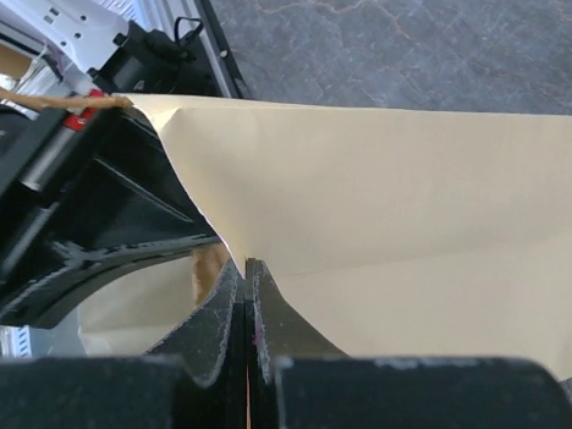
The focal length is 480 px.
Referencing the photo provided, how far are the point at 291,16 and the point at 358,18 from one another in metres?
0.091

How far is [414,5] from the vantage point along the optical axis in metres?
0.487

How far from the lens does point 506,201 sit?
22.8 centimetres

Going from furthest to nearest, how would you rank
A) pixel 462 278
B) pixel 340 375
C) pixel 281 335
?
pixel 462 278, pixel 281 335, pixel 340 375

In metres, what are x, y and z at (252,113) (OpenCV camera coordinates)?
(-0.012, -0.035, 0.162)

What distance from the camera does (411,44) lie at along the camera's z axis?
0.481 m

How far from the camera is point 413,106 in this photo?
1.529 feet

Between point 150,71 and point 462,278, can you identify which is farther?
point 150,71

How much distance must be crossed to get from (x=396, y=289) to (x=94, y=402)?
17.7cm

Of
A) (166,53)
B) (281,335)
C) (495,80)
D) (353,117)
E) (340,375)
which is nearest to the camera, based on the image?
(340,375)

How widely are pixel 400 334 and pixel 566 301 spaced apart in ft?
0.401

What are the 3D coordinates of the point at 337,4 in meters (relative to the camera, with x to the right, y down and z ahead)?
(0.058, -0.238, 0.537)

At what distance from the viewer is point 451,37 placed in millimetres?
460

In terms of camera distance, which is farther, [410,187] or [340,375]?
[410,187]

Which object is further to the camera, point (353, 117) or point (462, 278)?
point (462, 278)

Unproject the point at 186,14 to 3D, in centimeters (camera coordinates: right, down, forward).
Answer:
(-14.4, -28.9, 67.1)

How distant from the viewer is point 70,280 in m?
0.193

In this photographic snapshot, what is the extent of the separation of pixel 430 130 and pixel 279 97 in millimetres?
373

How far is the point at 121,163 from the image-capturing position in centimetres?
20.3

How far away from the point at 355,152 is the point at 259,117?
0.041 metres

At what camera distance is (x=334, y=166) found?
0.583 feet

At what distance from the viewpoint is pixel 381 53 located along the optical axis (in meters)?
0.496

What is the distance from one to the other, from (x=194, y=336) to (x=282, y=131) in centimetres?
9.7
